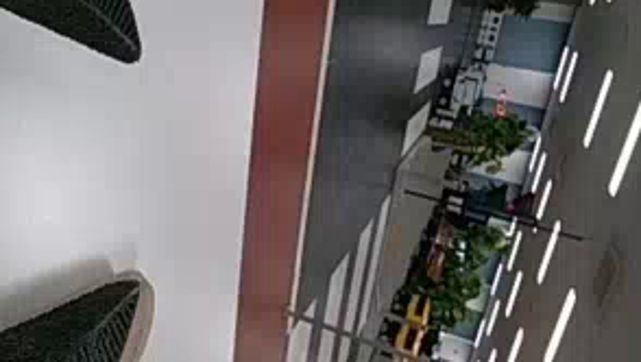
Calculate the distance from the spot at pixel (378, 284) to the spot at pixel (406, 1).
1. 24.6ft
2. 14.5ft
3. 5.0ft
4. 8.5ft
2
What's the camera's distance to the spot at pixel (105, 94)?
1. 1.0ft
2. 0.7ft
1
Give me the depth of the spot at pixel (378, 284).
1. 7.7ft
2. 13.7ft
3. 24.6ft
3
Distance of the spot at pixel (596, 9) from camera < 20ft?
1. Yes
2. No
2
